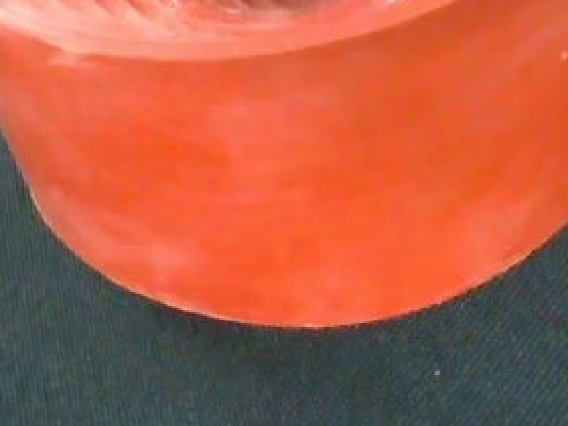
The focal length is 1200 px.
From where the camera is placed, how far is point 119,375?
0.156 m

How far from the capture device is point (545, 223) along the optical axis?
6.14 inches

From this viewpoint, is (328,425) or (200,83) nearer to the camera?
(200,83)

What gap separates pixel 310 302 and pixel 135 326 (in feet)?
0.082

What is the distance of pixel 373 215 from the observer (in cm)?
14.0

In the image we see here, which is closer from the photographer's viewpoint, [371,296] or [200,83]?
[200,83]

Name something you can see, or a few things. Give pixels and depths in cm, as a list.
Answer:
- red stand (308, 137): 12.8 cm

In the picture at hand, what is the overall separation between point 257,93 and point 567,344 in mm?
54

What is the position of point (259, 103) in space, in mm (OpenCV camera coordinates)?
(-3, -11, 123)

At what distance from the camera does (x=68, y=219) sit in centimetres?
15.9

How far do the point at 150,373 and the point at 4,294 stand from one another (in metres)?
0.026

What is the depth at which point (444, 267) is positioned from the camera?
151 mm

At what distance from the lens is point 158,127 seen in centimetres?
12.9

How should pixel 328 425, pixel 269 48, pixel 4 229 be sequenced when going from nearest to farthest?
1. pixel 269 48
2. pixel 328 425
3. pixel 4 229

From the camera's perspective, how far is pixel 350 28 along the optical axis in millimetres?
118

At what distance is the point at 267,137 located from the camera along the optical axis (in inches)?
5.01

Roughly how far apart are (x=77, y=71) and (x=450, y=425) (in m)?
0.061

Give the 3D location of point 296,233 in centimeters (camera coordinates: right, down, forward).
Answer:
(0.1, 0.2, 14.1)
